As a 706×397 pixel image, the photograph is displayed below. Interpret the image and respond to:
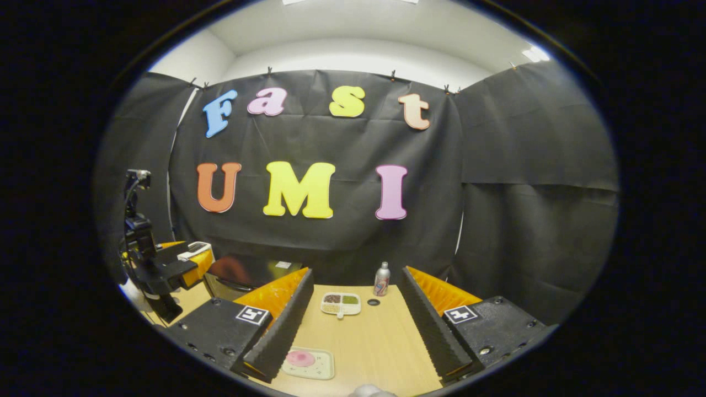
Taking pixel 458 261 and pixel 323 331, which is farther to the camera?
pixel 458 261

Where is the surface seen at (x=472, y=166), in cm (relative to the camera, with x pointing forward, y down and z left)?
(82.2, -23.9, -67.9)

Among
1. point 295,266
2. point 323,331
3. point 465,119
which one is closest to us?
point 323,331

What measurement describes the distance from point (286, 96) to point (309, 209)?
79.7 centimetres

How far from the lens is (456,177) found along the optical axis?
0.910m

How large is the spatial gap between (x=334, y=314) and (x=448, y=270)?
0.760m

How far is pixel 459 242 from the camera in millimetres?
880

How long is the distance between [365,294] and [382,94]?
1.286 m

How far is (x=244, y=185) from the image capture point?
761 millimetres

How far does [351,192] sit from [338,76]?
0.897m

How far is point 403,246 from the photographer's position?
88.7 cm

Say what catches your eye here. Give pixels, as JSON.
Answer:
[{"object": "tabletop", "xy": [375, 336]}, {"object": "food tray", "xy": [309, 362]}]

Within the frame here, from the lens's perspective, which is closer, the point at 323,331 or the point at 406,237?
the point at 323,331

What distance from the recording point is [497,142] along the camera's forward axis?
62.2 centimetres

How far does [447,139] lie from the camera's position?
919 mm

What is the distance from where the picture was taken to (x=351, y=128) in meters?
0.876

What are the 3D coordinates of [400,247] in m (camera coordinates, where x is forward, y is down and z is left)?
(0.886, 0.272, -0.247)

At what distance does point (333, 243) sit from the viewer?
852mm
